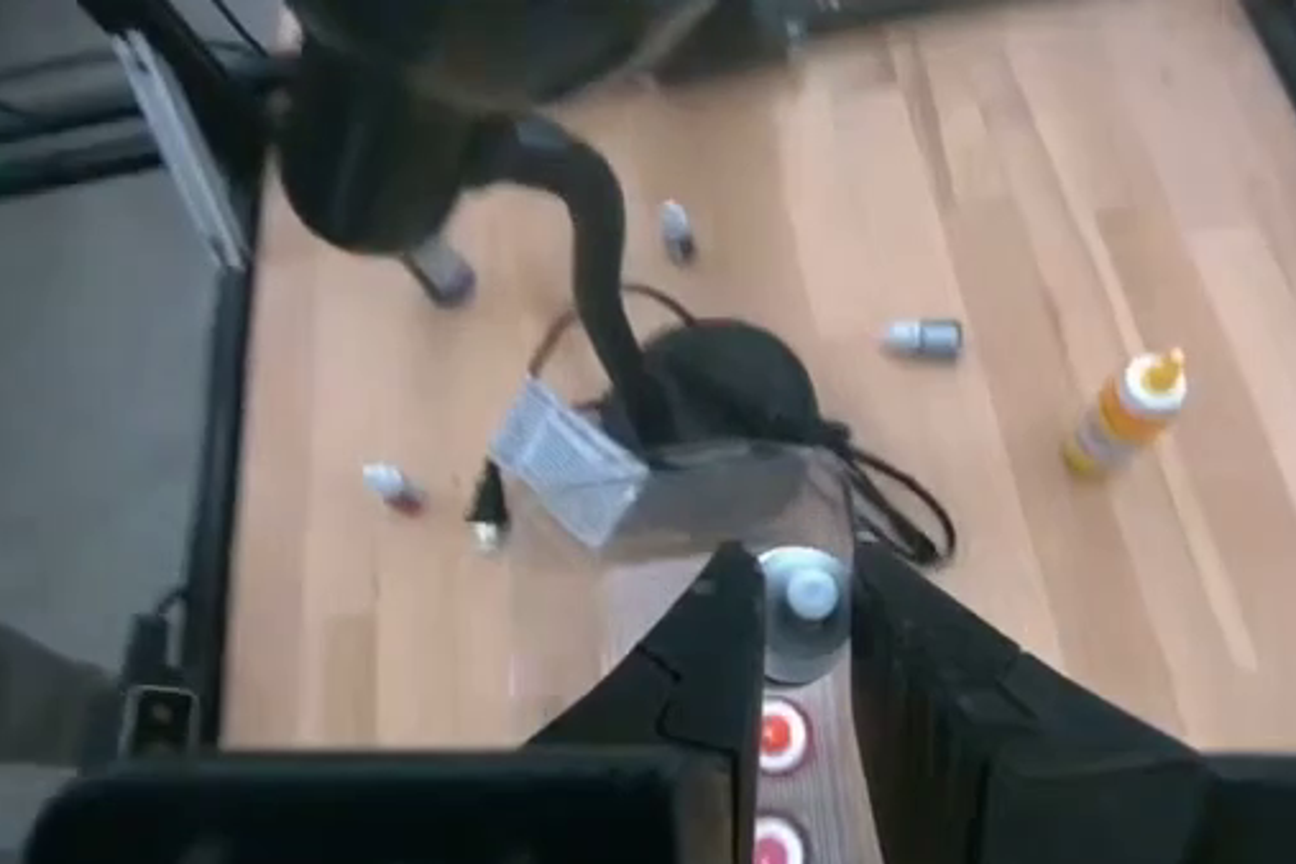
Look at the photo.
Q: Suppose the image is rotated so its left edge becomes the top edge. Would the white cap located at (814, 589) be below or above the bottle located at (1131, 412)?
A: above
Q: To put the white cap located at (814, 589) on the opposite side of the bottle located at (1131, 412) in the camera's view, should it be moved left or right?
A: right
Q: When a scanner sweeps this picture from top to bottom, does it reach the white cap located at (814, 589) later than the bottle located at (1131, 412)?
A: yes
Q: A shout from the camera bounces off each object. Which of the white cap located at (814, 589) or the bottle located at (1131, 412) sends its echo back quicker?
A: the white cap
